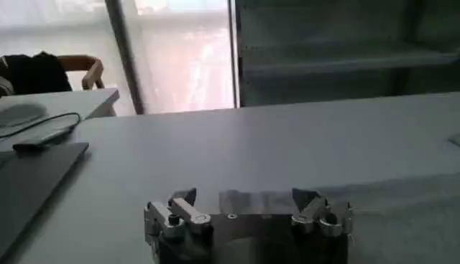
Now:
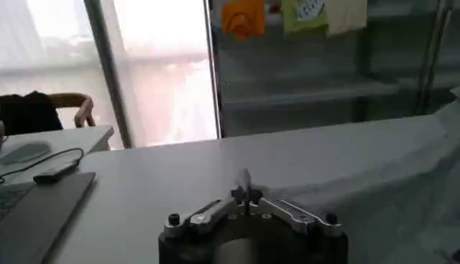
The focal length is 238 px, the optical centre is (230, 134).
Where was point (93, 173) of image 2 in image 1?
[86, 144]
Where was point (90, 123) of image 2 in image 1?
[100, 86]
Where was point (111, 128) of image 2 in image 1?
[115, 92]
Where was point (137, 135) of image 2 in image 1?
[150, 104]
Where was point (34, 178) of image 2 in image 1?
[14, 146]
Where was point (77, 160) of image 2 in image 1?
[72, 126]
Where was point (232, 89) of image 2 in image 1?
[254, 54]
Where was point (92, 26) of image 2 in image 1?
out of view
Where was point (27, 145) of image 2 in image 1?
[17, 106]
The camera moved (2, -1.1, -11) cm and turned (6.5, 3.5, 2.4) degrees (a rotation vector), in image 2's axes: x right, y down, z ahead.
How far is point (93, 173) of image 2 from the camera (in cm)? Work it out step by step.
Same point in image 1: (86, 144)
Lens distortion: small
Corrected for the turn = (86, 144) rotated by (-6.5, -3.5, -2.4) degrees = (64, 179)
Disparity in x = 64 - 93 = -29 px
Pixels from centre = 64 - 230 = -166 px
Depth = (focal length * move right - pixels from centre * move ahead) / disparity = (238 * 2 - (-166) * (-11)) / (-29) = (476 - 1826) / (-29) = -1350 / (-29) = 46.6 cm
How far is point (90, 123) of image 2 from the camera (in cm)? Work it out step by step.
Same point in image 1: (100, 86)
Lens distortion: small
Corrected for the turn = (100, 86) rotated by (-6.5, -3.5, -2.4) degrees = (81, 118)
Disparity in x = 81 - 90 = -9 px, too small to triangulate
Depth ≈ 134.7 cm
